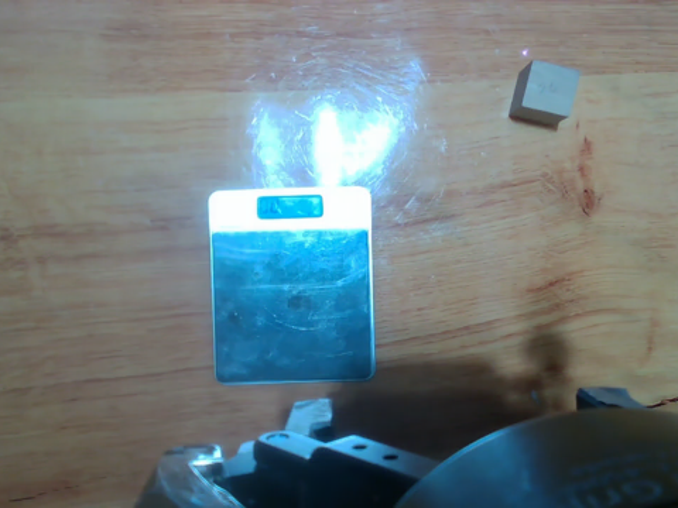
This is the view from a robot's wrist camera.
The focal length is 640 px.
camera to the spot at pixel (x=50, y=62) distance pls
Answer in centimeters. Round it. The spot at pixel (x=50, y=62) sits about 42 centimeters away.
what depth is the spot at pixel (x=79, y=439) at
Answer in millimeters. Approximately 423 millimeters.
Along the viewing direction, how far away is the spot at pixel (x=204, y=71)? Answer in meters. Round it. 0.42 meters or so.
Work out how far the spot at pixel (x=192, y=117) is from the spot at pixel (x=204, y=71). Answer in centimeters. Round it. Around 3 centimeters, point to point.
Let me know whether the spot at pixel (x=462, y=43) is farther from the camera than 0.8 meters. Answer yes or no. No
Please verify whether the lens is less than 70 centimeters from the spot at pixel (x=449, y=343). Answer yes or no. Yes
